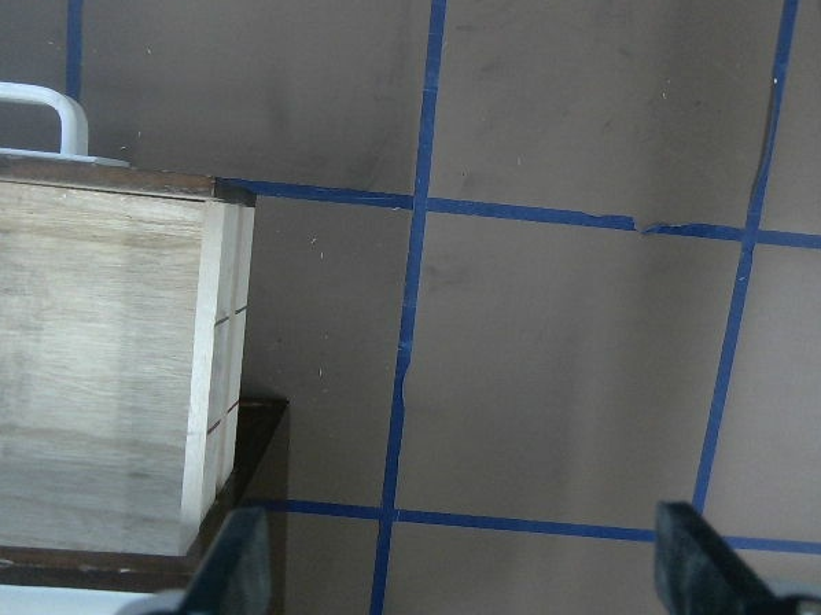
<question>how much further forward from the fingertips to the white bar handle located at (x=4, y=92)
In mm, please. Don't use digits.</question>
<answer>One hundred forty-four millimetres.</answer>
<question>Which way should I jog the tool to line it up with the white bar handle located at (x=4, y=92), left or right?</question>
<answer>Left.</answer>
